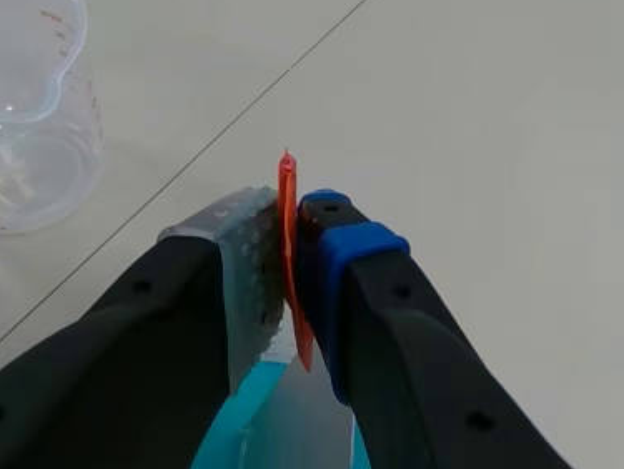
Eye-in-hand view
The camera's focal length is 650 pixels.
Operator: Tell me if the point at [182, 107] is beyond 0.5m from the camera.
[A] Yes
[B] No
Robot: B
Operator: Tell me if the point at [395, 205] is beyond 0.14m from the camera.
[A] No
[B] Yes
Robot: B
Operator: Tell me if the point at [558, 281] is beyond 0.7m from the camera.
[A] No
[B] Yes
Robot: A
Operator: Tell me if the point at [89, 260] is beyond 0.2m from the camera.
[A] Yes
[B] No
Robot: A
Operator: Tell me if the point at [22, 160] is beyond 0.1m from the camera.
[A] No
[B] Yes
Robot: B
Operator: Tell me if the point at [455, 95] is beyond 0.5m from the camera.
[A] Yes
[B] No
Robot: B
